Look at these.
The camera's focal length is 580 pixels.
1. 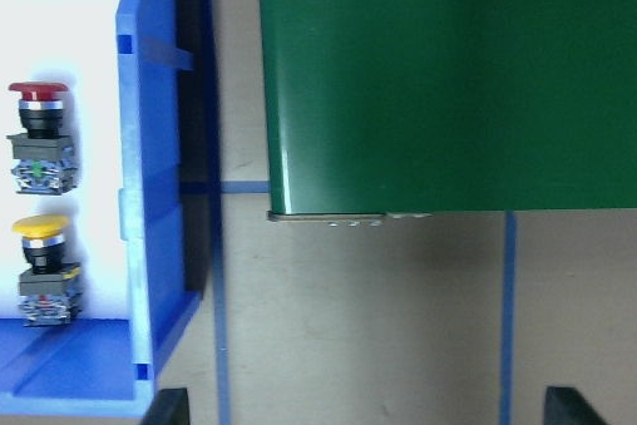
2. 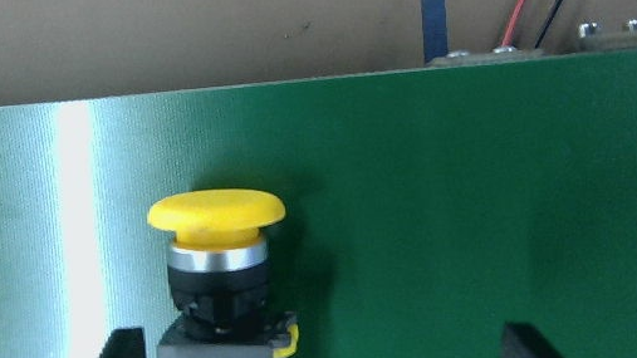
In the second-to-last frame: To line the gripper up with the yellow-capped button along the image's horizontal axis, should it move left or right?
left
